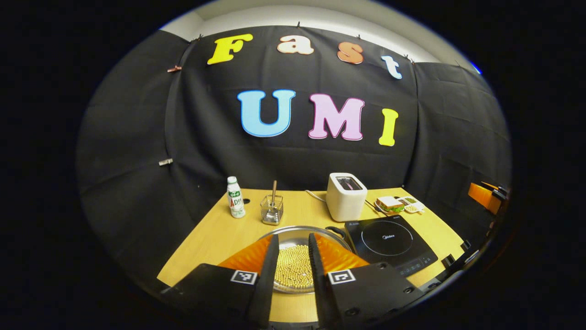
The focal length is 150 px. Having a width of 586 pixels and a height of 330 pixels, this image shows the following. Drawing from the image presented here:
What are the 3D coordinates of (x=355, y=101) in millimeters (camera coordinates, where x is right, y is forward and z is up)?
(388, 764, 473)

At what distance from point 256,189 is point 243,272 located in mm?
866

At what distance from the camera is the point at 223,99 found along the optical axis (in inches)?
27.73

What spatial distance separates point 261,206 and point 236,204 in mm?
115

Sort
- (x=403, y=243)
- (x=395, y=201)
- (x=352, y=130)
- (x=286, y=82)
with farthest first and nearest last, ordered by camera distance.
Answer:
1. (x=352, y=130)
2. (x=286, y=82)
3. (x=395, y=201)
4. (x=403, y=243)

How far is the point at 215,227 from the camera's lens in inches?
19.38

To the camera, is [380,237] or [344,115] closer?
[380,237]

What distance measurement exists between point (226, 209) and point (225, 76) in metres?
0.863

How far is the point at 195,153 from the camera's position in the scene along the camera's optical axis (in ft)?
2.541

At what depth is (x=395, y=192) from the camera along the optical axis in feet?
2.635

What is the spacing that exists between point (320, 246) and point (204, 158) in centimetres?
90.8

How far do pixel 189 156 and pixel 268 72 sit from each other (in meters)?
0.754

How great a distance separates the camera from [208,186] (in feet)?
2.769

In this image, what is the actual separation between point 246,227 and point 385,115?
110.2 cm

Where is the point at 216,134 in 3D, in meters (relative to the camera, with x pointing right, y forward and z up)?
(-0.449, 0.766, 0.223)

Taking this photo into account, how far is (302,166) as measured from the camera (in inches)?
34.37

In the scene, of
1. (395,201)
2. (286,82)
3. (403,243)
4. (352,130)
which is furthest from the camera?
(352,130)

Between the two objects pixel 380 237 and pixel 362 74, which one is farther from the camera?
pixel 362 74

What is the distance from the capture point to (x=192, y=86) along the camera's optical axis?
0.639 meters

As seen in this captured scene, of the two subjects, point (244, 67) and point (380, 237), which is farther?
point (244, 67)

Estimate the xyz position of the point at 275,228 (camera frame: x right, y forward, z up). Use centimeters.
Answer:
(-6.8, 53.1, -26.9)

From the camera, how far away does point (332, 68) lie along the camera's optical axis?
67.5 cm

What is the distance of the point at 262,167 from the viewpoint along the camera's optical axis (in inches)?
33.91
